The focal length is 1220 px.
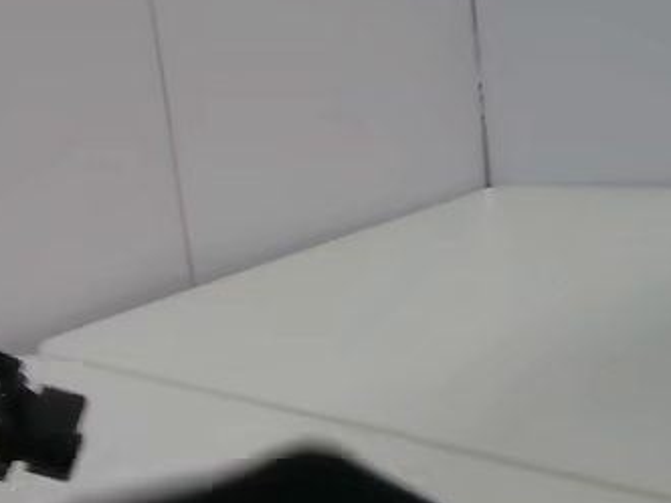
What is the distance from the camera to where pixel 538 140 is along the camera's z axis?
1.276m

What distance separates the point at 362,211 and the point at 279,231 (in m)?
0.111

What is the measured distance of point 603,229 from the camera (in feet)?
3.553

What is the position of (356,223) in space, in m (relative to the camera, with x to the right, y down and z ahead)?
(0.021, -0.028, 1.202)

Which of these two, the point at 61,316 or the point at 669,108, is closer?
the point at 61,316

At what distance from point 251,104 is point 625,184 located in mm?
386

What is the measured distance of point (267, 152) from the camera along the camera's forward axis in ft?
3.651

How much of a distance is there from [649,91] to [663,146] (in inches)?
2.08

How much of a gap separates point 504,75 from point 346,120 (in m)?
0.199

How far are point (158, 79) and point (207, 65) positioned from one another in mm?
54

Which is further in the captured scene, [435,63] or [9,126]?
[435,63]

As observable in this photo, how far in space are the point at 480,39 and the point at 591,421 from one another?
714 millimetres

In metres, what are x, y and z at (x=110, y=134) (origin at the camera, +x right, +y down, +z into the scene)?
(-0.184, -0.096, 0.986)

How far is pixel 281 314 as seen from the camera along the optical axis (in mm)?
941

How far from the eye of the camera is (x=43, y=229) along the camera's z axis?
95.1 cm

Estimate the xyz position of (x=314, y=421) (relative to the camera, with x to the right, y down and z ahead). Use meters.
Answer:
(-0.012, 0.096, 0.696)

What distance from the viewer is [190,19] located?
1034mm

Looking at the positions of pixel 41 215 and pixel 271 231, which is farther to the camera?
pixel 271 231

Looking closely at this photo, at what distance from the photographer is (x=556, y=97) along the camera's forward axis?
1.248 meters

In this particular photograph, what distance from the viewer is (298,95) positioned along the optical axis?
1.132m

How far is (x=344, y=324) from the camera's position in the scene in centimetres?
88.5
